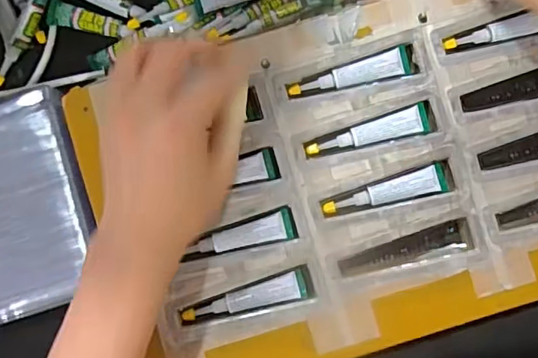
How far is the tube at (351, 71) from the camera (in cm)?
37.0
